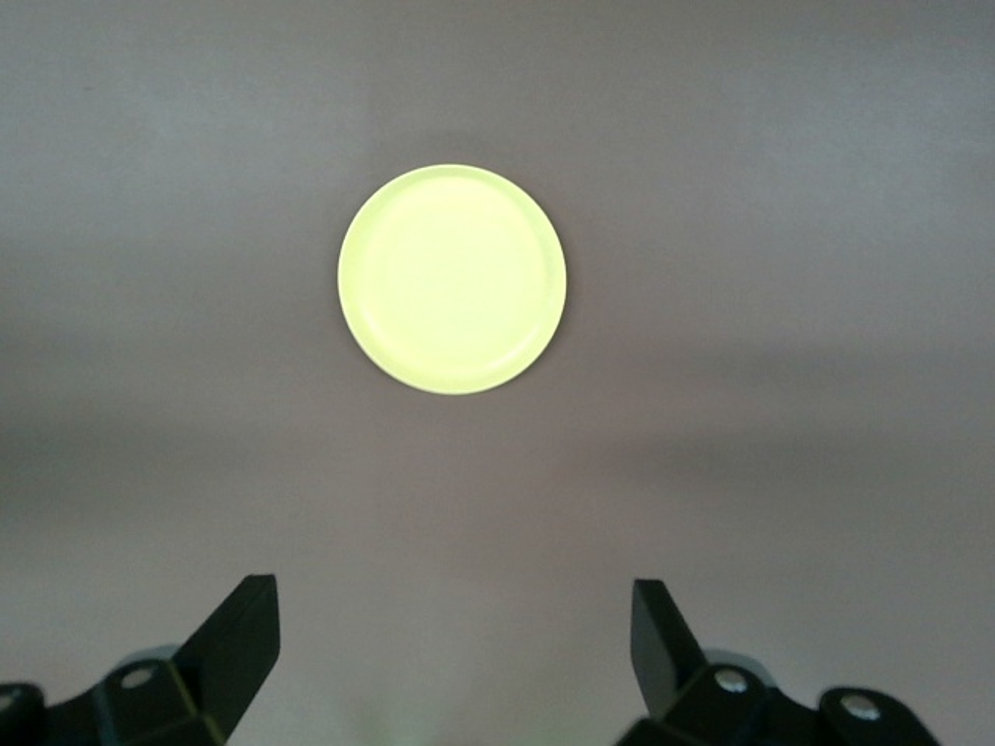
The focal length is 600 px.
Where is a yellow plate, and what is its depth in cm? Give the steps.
Position in the image: (451, 260)
Opposite edges: (338, 279), (565, 279)
Size in the image = 565 − 338 = 227 px
True size ≈ 18.3 cm
Depth = focal length × true size / size in the image = 600 × 18.3 / 227 = 48.4 cm
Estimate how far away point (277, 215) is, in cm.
48.5
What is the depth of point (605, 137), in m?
0.466
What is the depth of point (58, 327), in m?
0.511
